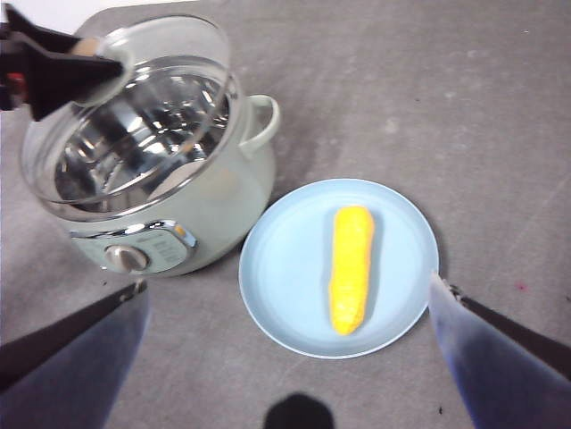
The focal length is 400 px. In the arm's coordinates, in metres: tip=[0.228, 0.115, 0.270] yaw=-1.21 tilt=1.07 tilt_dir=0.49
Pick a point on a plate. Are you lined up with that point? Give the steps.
Plate: at (276, 259)
Spot straight below the gripper: below the picture
Offset right in the picture ~ -0.073 m
Offset up in the picture ~ 0.174 m
Picture right, in the arm's axes = (cos(yaw), sin(yaw)) = (cos(-1.21), sin(-1.21)) = (0.353, -0.936)
Picture up, in the arm's axes = (-sin(yaw), cos(yaw)) = (0.936, 0.353)
Move = offset right * picture right + offset up * picture up = -0.073 * (0.353, -0.936) + 0.174 * (0.936, 0.353) = (0.137, 0.130) m
Goal = tip + move = (0.228, 0.115) + (0.137, 0.130) = (0.365, 0.245) m
Length of the move = sqrt(0.137**2 + 0.130**2) = 0.189 m
Lined up (within 0.02 m)? 0.189 >= 0.02, so no
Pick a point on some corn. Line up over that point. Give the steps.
Corn: at (350, 266)
Spot straight below the gripper: below the picture
Offset right in the picture ~ 0.008 m
Offset up in the picture ~ 0.136 m
Picture right, in the arm's axes = (cos(yaw), sin(yaw)) = (cos(-1.21), sin(-1.21)) = (0.353, -0.936)
Picture up, in the arm's axes = (-sin(yaw), cos(yaw)) = (0.936, 0.353)
Move = offset right * picture right + offset up * picture up = 0.008 * (0.353, -0.936) + 0.136 * (0.936, 0.353) = (0.130, 0.041) m
Goal = tip + move = (0.228, 0.115) + (0.130, 0.041) = (0.358, 0.156) m
Length of the move = sqrt(0.130**2 + 0.041**2) = 0.136 m
Lined up before the move (within 0.02 m)? 0.136 >= 0.02, so no
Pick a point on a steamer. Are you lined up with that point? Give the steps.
Steamer: at (205, 206)
Spot straight below the gripper: below the picture
Offset right in the picture ~ -0.120 m
Offset up in the picture ~ 0.183 m
Picture right, in the arm's axes = (cos(yaw), sin(yaw)) = (cos(-1.21), sin(-1.21)) = (0.353, -0.936)
Picture up, in the arm's axes = (-sin(yaw), cos(yaw)) = (0.936, 0.353)
Move = offset right * picture right + offset up * picture up = -0.120 * (0.353, -0.936) + 0.183 * (0.936, 0.353) = (0.129, 0.177) m
Goal = tip + move = (0.228, 0.115) + (0.129, 0.177) = (0.357, 0.292) m
Length of the move = sqrt(0.129**2 + 0.177**2) = 0.219 m
Lined up (within 0.02 m)? 0.219 >= 0.02, so no
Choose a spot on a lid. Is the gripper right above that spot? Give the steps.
Lid: at (134, 108)
Spot straight below the gripper: below the picture
Offset right in the picture ~ -0.233 m
Offset up in the picture ~ 0.348 m
Picture right, in the arm's axes = (cos(yaw), sin(yaw)) = (cos(-1.21), sin(-1.21)) = (0.353, -0.936)
Picture up, in the arm's axes = (-sin(yaw), cos(yaw)) = (0.936, 0.353)
Move = offset right * picture right + offset up * picture up = -0.233 * (0.353, -0.936) + 0.348 * (0.936, 0.353) = (0.243, 0.341) m
Goal = tip + move = (0.228, 0.115) + (0.243, 0.341) = (0.471, 0.456) m
Length of the move = sqrt(0.243**2 + 0.341**2) = 0.419 m
Lined up (within 0.02 m)? 0.419 >= 0.02, so no
